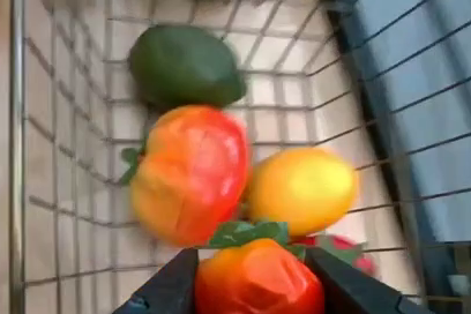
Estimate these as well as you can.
Question: If the picture were rotated 90 degrees to the left, would the orange @ <303, 191> sit below or above the avocado?
[a] below
[b] above
Answer: b

Question: Does nudging the orange @ <303, 191> on its left side, as the camera sees it, move it closer or farther, relative to the avocado?
[a] closer
[b] farther
Answer: b

